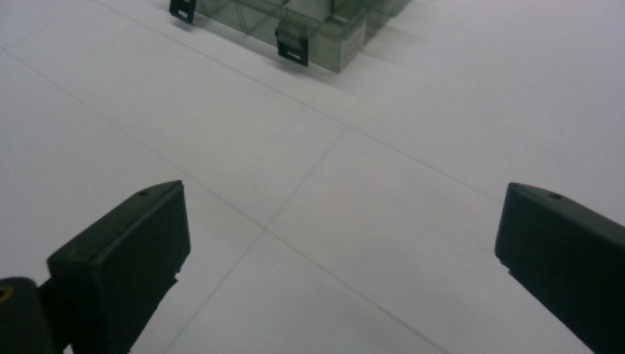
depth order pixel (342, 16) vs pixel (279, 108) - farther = pixel (342, 16)
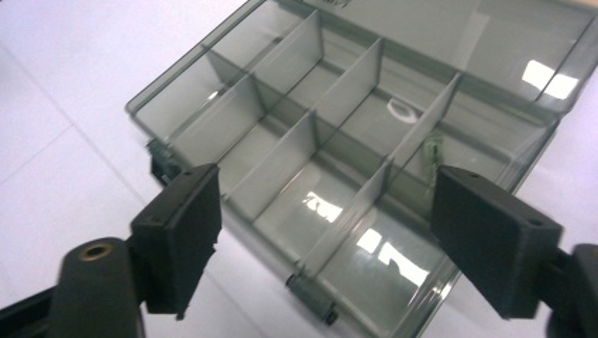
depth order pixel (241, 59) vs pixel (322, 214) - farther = pixel (241, 59)
